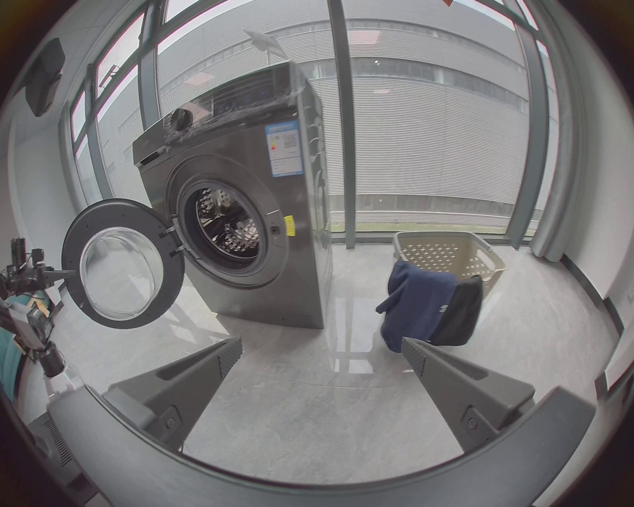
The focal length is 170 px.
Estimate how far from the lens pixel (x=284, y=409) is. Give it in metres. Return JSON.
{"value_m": 0.437}
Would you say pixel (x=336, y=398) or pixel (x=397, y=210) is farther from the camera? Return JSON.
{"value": "pixel (x=397, y=210)"}
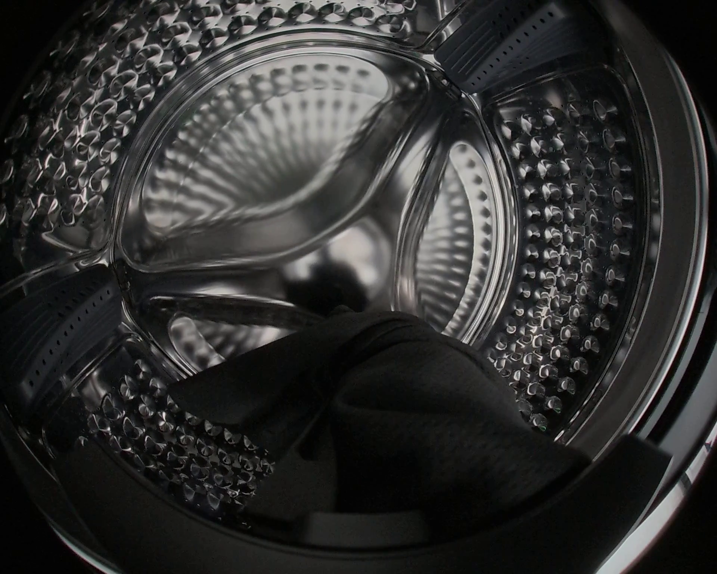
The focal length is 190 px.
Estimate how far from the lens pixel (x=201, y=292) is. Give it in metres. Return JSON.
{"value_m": 0.157}
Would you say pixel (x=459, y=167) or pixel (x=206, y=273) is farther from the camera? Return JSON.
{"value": "pixel (x=459, y=167)"}
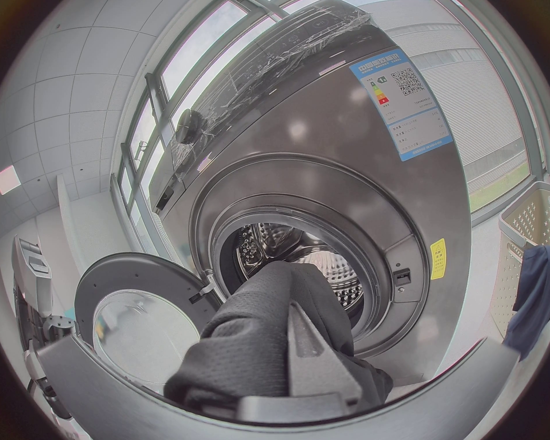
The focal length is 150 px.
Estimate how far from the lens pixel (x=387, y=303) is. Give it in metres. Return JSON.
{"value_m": 0.168}
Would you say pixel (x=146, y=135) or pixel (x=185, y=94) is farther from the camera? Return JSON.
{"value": "pixel (x=146, y=135)"}
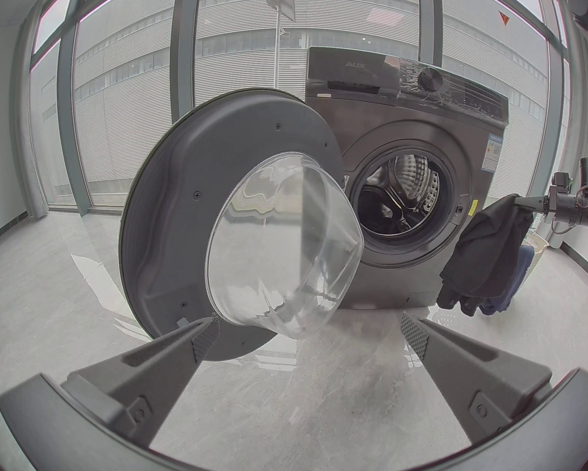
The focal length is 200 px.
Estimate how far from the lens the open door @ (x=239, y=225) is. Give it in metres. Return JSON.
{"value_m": 0.220}
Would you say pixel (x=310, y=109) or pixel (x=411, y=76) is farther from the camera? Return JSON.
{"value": "pixel (x=411, y=76)"}
